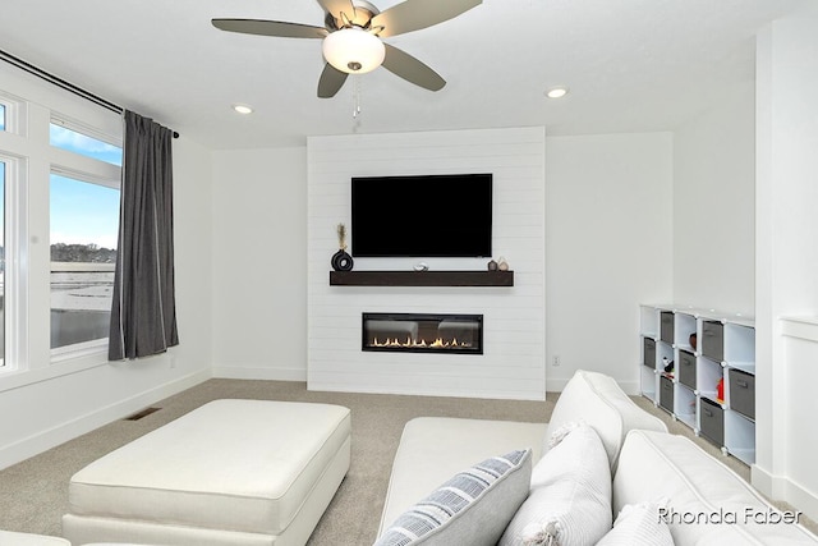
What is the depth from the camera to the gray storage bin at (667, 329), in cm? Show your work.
Edges: (667, 310), (667, 343)
Actual size across the view ≈ 28.4 cm
Size in the image = 343 − 310 = 33 px
Focal length ≈ 430 px
Depth = focal length × actual size ÷ size in the image = 430 × 28.4 ÷ 33 = 370.1 cm
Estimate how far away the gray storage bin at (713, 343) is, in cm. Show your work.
Edges: (712, 320), (712, 360)
Actual size across the view ≈ 28.2 cm
Size in the image = 360 − 320 = 40 px
Depth = focal length × actual size ÷ size in the image = 430 × 28.2 ÷ 40 = 303.1 cm
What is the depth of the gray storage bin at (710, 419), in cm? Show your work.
Edges: (712, 400), (712, 444)
Actual size across the view ≈ 31.1 cm
Size in the image = 444 − 400 = 44 px
Depth = focal length × actual size ÷ size in the image = 430 × 31.1 ÷ 44 = 303.9 cm
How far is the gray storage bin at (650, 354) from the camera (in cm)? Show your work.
Edges: (649, 337), (649, 368)
Actual size across the view ≈ 29.5 cm
Size in the image = 368 − 337 = 31 px
Depth = focal length × actual size ÷ size in the image = 430 × 29.5 ÷ 31 = 409.2 cm
